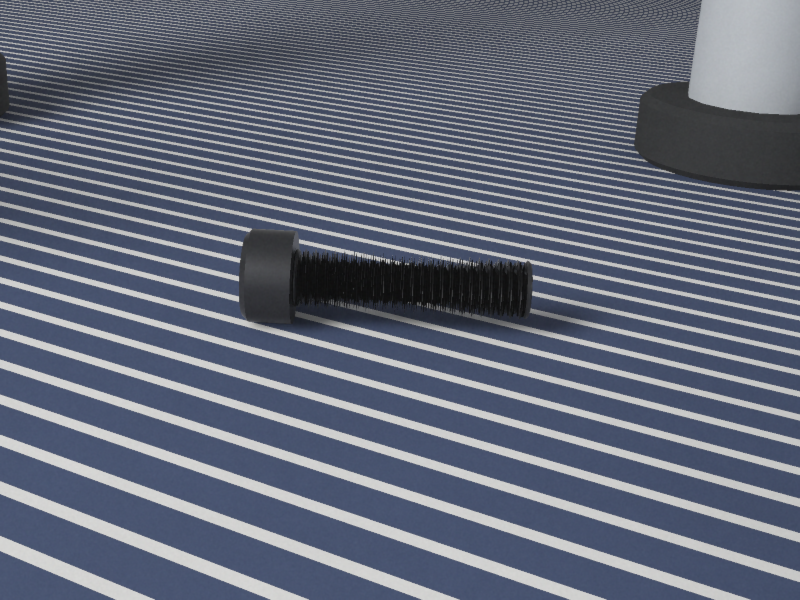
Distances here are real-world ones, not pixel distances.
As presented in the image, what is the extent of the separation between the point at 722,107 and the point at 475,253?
0.21 meters

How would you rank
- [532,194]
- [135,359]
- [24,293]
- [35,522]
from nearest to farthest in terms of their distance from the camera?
1. [35,522]
2. [135,359]
3. [24,293]
4. [532,194]

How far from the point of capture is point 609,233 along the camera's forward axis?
0.47 m

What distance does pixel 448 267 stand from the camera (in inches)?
13.83

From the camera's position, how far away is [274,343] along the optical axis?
344mm

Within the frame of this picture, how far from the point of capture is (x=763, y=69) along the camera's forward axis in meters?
0.55

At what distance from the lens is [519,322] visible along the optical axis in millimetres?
371

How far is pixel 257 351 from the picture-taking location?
0.34 m

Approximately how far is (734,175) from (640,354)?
234mm

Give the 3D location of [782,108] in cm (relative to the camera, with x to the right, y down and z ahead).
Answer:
(19.9, -10.0, 55.9)

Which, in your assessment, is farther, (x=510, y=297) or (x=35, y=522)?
(x=510, y=297)

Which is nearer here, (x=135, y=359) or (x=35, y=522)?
(x=35, y=522)

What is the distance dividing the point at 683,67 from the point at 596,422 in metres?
0.68

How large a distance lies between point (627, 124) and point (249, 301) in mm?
409

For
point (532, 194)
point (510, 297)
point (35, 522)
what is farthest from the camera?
point (532, 194)

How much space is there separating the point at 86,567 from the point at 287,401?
0.09m

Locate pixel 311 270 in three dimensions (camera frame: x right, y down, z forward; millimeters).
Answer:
(-29, -10, 350)

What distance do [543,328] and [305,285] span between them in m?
0.08

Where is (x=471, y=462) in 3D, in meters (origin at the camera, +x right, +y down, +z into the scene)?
(0.019, 0.043, 0.281)

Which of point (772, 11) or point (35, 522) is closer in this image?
point (35, 522)

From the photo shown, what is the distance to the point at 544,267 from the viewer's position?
42.5cm

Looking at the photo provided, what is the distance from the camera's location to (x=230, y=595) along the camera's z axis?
0.737ft

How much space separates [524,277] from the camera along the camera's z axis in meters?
0.35
